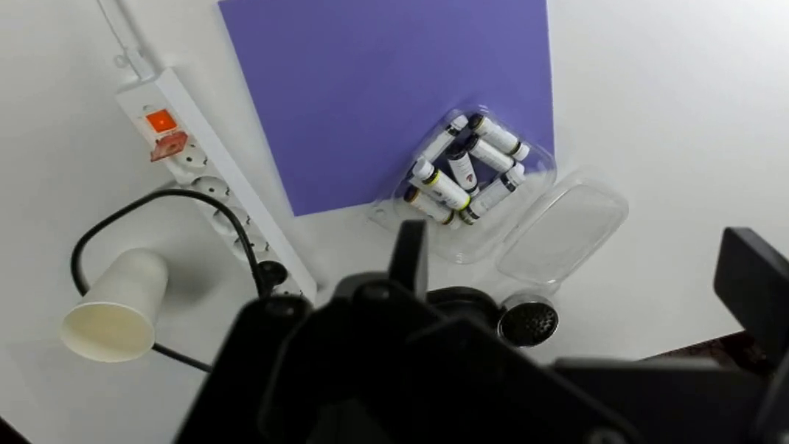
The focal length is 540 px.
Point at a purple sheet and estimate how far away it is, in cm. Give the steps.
Position in the image: (369, 60)
Opposite edges: (256, 108), (549, 61)
Apparent size = sqrt((549 - 256)^2 + (108 - 61)^2) = 297 px
Actual size: about 32.4 cm
Depth = focal length * actual size / apparent size = 540 * 32.4 / 297 = 58.9 cm
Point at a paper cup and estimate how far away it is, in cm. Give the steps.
Position in the image: (121, 304)
Opposite edges: (93, 284), (155, 336)
Apparent size = sqrt((155 - 93)^2 + (336 - 284)^2) = 81 px
Actual size: about 8.3 cm
Depth = focal length * actual size / apparent size = 540 * 8.3 / 81 = 55.3 cm
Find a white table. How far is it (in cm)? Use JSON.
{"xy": [700, 76], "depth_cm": 65.6}
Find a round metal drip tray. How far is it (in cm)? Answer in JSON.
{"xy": [527, 321], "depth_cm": 78.9}
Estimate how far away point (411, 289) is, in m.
0.128
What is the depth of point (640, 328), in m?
0.879
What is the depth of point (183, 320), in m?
0.708
